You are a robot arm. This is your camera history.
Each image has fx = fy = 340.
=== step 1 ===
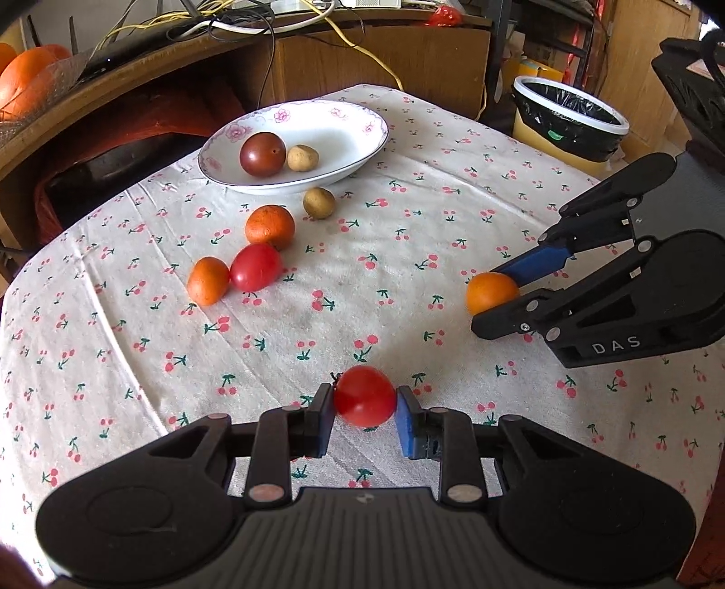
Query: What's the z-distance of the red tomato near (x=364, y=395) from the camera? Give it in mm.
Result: about 141 mm
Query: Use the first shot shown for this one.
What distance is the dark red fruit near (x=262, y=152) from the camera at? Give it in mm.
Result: about 256 mm
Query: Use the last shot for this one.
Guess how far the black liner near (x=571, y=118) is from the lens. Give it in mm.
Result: about 430 mm
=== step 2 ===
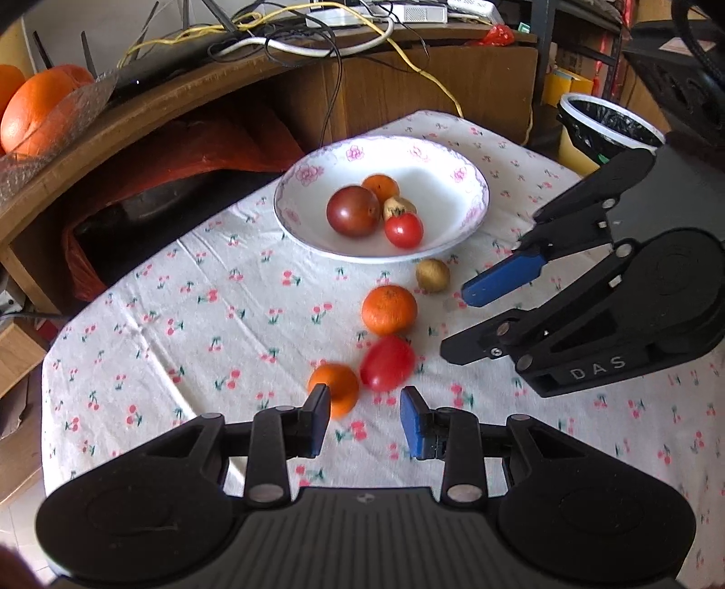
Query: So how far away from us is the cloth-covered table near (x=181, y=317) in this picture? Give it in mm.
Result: about 234 mm
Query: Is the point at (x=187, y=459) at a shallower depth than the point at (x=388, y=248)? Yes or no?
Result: yes
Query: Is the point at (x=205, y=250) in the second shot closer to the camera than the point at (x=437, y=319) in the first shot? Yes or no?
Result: no
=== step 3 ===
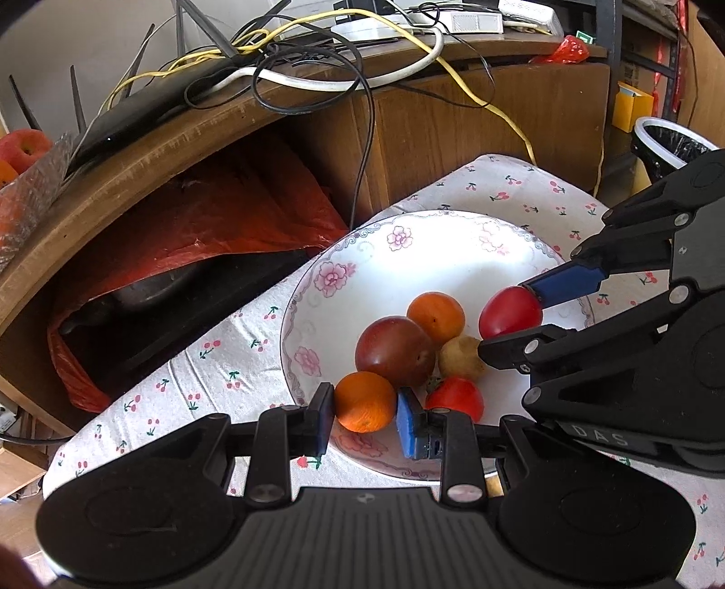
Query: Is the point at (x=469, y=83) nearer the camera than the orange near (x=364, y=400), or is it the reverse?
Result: the orange near (x=364, y=400)
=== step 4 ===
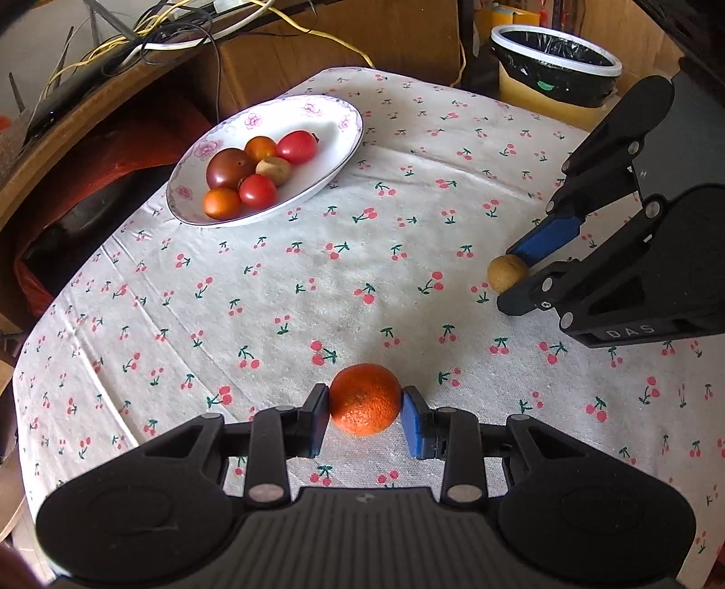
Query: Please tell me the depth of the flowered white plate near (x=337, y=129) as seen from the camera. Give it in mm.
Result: about 271 mm
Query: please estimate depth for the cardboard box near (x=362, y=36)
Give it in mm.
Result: about 356 mm
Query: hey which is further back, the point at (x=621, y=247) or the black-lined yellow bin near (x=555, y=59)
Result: the black-lined yellow bin near (x=555, y=59)
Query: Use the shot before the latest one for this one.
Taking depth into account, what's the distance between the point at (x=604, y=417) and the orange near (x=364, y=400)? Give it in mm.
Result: about 99 mm
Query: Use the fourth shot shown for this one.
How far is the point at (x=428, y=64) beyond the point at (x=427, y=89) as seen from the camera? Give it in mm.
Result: about 147 mm
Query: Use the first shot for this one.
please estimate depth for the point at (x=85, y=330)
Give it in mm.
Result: about 187 mm
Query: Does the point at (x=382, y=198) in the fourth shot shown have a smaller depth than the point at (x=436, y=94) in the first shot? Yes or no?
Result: yes
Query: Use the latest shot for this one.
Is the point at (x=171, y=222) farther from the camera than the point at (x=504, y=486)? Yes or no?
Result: yes
